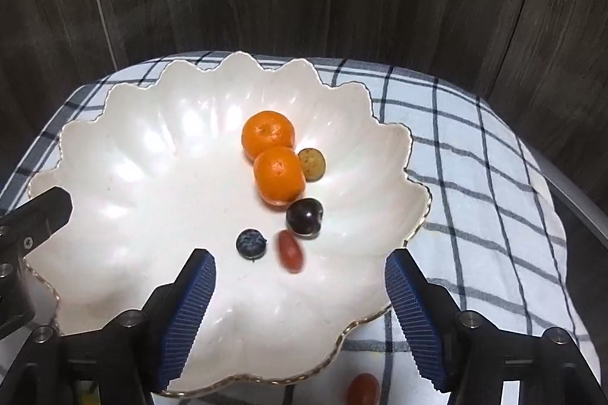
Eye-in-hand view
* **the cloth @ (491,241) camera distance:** 24 centimetres
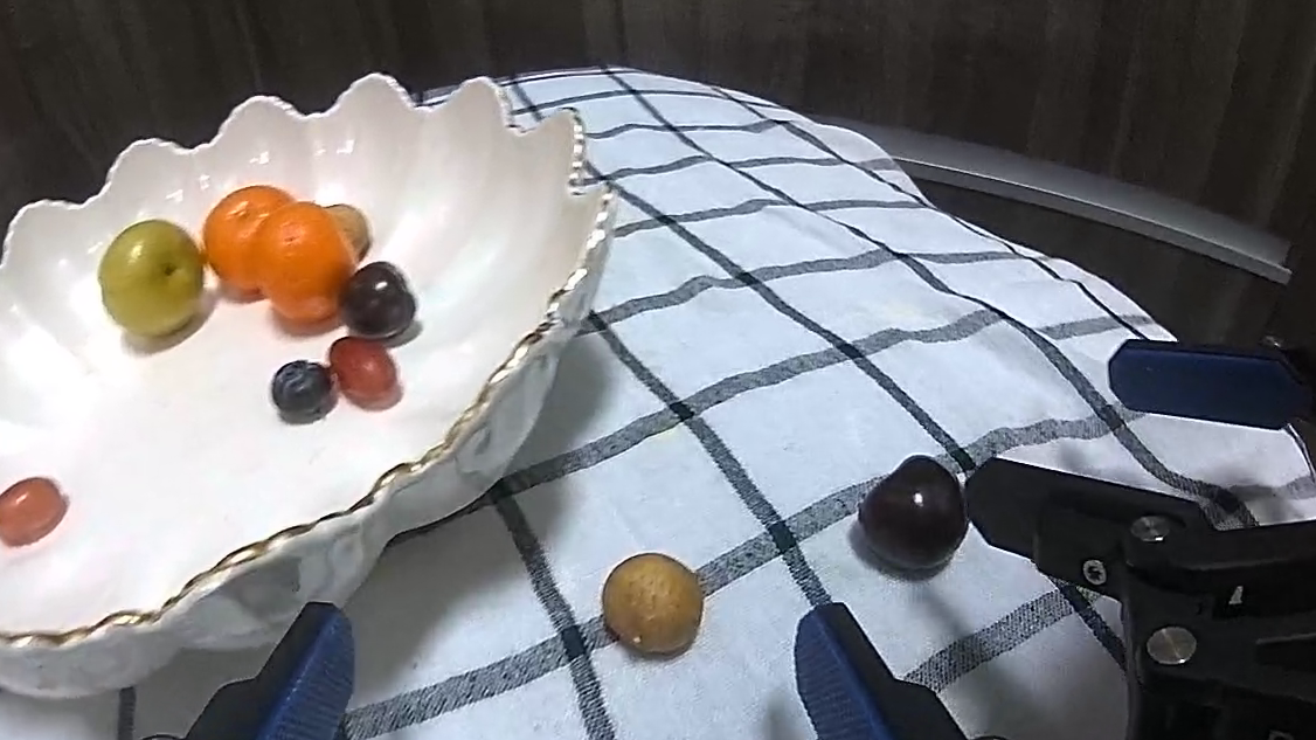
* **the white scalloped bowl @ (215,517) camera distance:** 20 centimetres
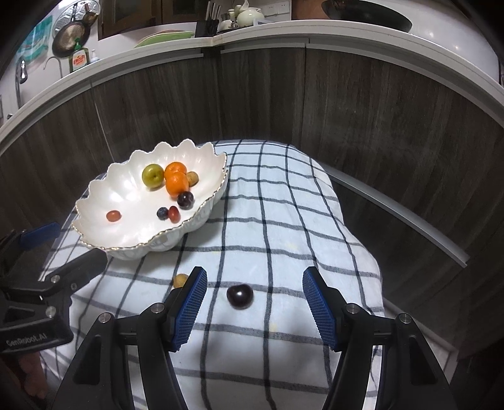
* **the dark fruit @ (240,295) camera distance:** 19 centimetres
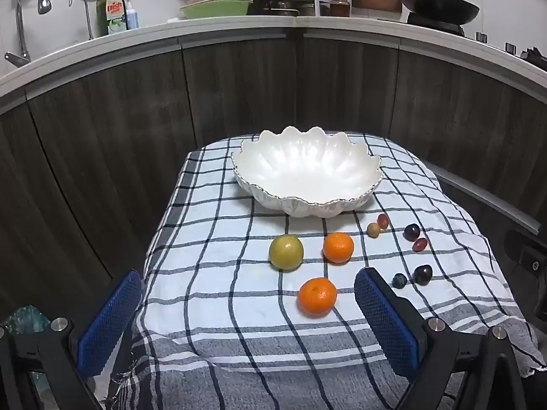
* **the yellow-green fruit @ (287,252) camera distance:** 33 centimetres
